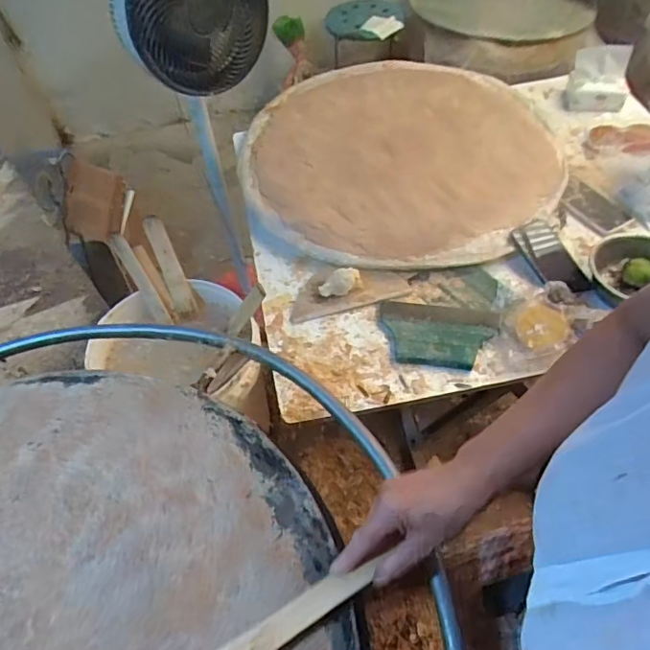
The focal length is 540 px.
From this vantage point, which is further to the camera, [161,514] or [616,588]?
[161,514]

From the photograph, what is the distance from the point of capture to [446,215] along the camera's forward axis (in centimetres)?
102.4

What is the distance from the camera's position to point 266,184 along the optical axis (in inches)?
43.87

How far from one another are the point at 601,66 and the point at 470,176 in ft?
1.547

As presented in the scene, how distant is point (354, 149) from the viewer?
1126 mm

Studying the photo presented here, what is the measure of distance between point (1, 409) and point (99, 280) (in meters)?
0.622

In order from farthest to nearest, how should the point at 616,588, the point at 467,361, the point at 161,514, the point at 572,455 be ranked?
the point at 467,361 → the point at 161,514 → the point at 572,455 → the point at 616,588

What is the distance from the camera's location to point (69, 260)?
1.022m

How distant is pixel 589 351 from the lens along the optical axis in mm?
450

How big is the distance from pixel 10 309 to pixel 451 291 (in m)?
0.783

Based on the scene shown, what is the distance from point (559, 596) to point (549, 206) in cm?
87.3

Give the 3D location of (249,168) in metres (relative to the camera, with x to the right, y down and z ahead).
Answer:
(-0.162, -0.338, 1.156)

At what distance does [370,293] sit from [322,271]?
0.095m

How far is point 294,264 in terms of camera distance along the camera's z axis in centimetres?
101.0

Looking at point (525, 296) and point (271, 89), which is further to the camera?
point (271, 89)

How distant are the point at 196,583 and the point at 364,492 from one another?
72.0 cm

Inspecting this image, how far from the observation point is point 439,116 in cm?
121.5

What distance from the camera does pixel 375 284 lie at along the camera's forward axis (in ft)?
3.165

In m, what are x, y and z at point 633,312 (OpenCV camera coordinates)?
(0.250, -0.011, 0.435)

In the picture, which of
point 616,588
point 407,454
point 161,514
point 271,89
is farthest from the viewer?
point 271,89

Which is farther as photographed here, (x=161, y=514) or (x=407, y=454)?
(x=407, y=454)

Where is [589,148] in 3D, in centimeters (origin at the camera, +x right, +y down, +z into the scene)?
(55.8, -37.3, 113.2)

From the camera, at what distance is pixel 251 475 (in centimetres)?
56.2
